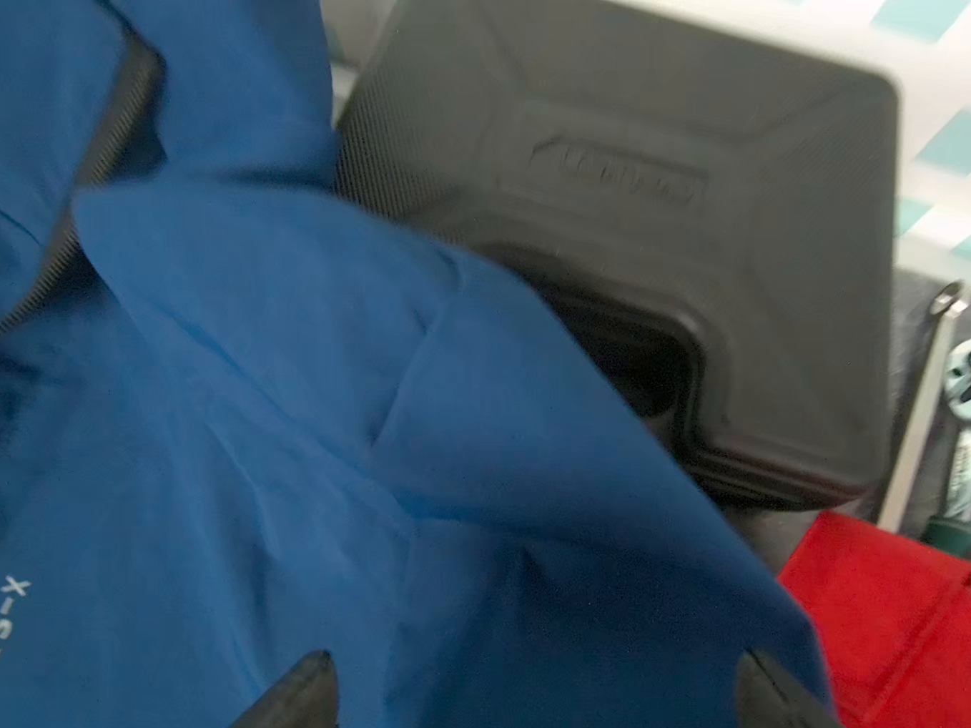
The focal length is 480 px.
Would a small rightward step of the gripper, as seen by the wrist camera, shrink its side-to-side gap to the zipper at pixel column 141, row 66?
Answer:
No
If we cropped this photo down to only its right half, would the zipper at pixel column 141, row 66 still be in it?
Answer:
No
